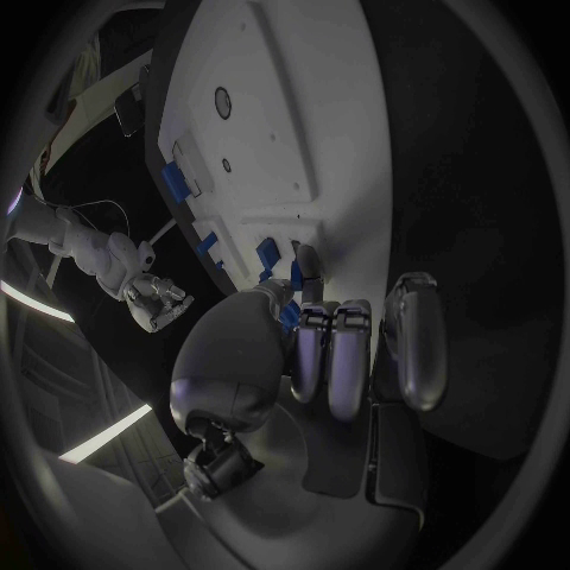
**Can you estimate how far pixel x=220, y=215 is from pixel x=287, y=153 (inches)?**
7.3 in

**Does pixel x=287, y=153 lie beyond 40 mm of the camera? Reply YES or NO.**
YES

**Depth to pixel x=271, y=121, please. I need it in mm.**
83 mm

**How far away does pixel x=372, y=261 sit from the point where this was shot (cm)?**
11.1 cm

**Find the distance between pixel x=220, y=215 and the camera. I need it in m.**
0.239 m

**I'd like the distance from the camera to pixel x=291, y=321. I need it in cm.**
25.4 cm

